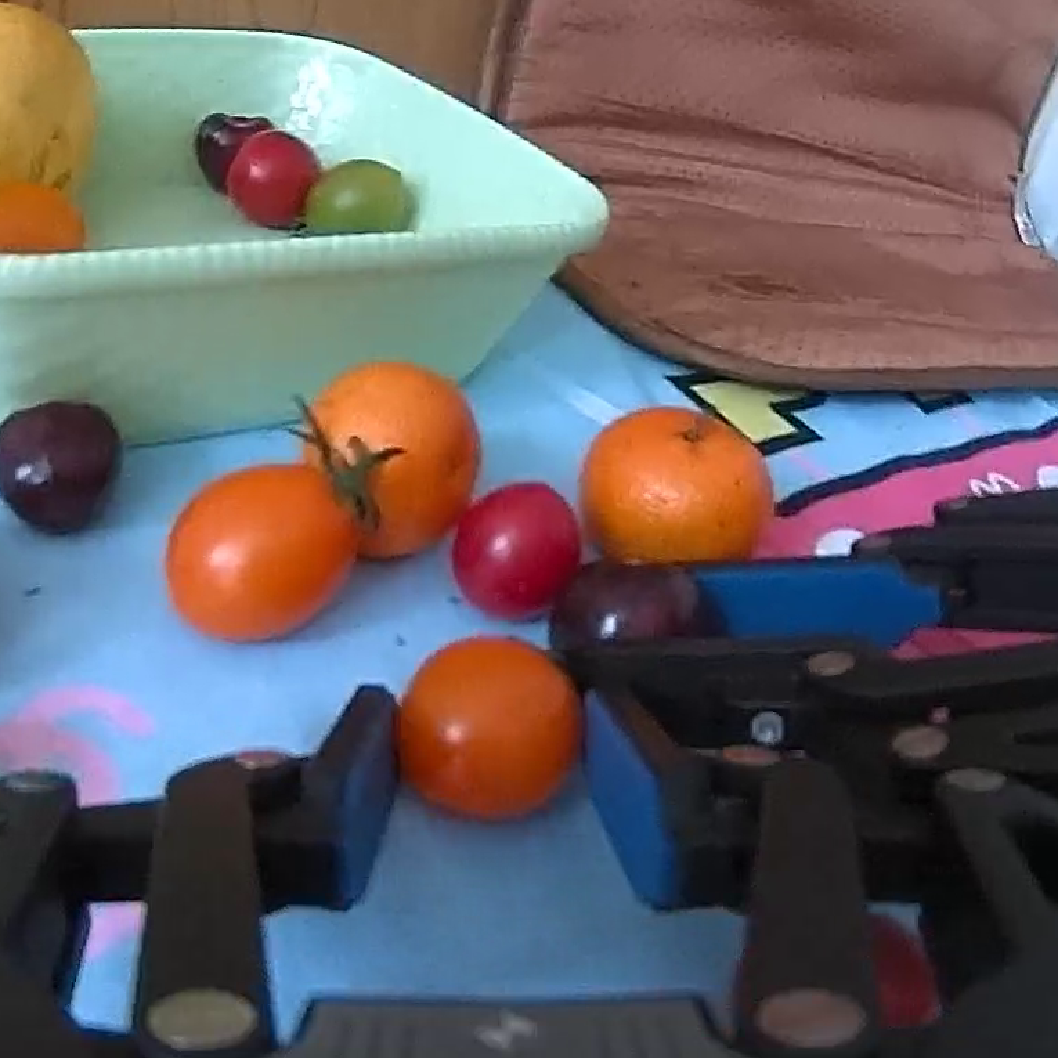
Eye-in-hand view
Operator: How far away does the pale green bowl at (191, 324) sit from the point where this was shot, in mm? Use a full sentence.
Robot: The range from the camera to the pale green bowl at (191, 324) is 182 mm.
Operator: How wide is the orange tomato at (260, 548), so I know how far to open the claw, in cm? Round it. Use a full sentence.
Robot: From the image, the width of the orange tomato at (260, 548) is estimated at 3 cm.
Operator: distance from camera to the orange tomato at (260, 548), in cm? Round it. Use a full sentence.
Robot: Along the camera's viewing axis, the orange tomato at (260, 548) is 16 cm out.
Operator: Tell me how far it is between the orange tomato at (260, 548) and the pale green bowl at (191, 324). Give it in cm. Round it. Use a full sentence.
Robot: The distance of the orange tomato at (260, 548) from the pale green bowl at (191, 324) is about 5 cm.
